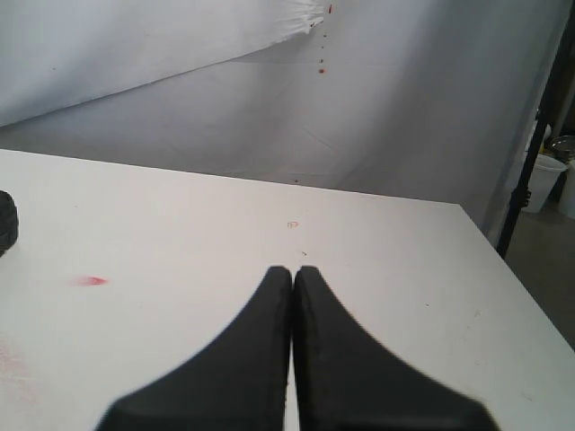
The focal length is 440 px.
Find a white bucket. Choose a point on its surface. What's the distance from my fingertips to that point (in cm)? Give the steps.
Where the fingertips would meet: at (292, 322), depth ≈ 12.0 cm
White bucket: at (548, 170), depth ≈ 242.0 cm
Ahead = object depth − fingertip depth = 242.0 − 12.0 = 230.0 cm
Right of the fingertips ≈ 141.7 cm
Down from the fingertips ≈ -18.5 cm
Total distance = √(ahead² + right² + down²) = √(230.0² + 141.7² + (-18.5)²) = 270.8 cm
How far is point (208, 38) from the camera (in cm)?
89.2
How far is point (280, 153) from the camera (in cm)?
100.2
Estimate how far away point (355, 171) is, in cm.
102.4
